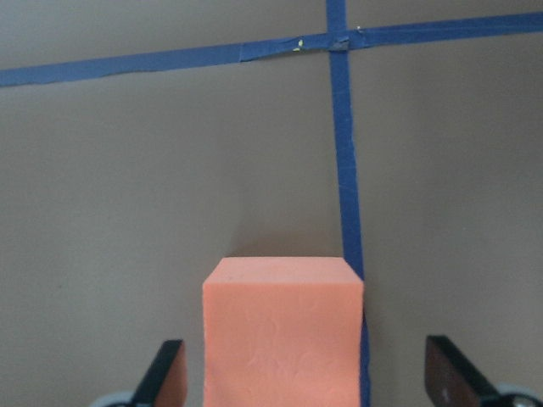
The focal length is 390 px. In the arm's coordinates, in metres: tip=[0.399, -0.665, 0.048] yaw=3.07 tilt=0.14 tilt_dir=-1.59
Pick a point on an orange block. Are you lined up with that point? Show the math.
Orange block: pixel (283, 315)
Going straight down, the gripper lands at: (302, 346)
Error right in the picture ≈ -0.007 m
Error up in the picture ≈ 0.017 m
Picture right, in the arm's axes = (cos(yaw), sin(yaw)) = (cos(3.07), sin(3.07)) = (-0.997, 0.072)
Picture up, in the arm's axes = (-sin(yaw), cos(yaw)) = (-0.072, -0.997)
Move = error right × picture right + error up × picture up = -0.007 × (-0.997, 0.072) + 0.017 × (-0.072, -0.997) = (0.006, -0.017) m
Target = tip + move = (0.399, -0.665) + (0.006, -0.017) = (0.405, -0.682) m
Distance to move = √(0.006² + (-0.017)²) = 0.018 m
Lined up (within 0.02 m)? 0.018 < 0.02, so yes
